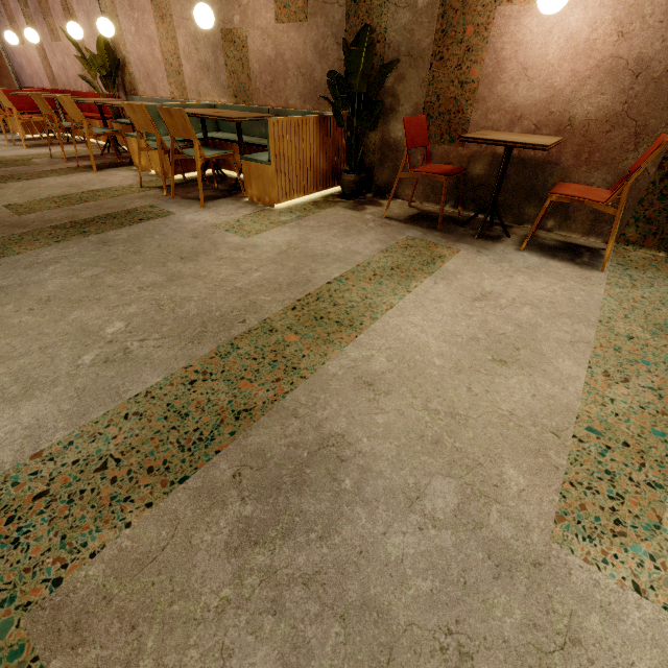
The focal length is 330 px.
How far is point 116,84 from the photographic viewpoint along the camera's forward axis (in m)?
6.18

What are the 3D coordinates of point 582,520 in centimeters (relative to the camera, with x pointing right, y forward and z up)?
(78, 104, -58)

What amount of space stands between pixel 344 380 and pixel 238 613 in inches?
34.5

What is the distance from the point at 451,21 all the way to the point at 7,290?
156 inches

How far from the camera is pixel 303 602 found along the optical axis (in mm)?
856

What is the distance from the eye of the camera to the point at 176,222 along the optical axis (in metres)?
3.09

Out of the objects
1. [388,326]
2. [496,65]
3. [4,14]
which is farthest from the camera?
[4,14]

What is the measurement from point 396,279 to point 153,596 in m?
2.00

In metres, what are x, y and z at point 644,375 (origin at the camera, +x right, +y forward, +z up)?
(1.48, 1.59, -0.20)

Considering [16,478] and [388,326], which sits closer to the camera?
[16,478]

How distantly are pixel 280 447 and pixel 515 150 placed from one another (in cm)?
333

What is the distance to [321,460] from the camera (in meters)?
1.18

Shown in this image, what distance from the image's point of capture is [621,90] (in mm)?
2488

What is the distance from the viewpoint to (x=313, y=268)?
2400mm

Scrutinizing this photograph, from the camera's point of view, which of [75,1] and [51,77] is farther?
[51,77]

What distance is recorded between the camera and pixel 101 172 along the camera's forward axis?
4602 mm

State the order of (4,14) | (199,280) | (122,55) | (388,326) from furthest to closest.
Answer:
(4,14) > (122,55) > (199,280) > (388,326)

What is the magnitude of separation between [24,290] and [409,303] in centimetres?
236

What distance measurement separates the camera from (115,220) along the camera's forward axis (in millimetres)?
3086

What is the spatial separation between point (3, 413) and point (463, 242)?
10.1 feet

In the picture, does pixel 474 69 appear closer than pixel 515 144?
No

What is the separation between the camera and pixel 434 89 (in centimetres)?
321

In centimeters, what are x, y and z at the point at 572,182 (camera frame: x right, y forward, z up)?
(207, 290, 132)
